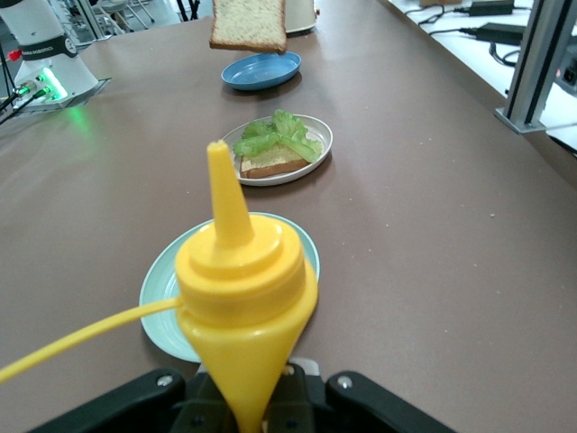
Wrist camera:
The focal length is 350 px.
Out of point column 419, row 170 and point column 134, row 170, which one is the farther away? point column 134, row 170
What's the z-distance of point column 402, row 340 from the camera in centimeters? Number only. 32.2
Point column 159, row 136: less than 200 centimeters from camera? Yes
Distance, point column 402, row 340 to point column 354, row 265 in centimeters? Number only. 9.9
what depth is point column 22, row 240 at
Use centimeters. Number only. 52.8
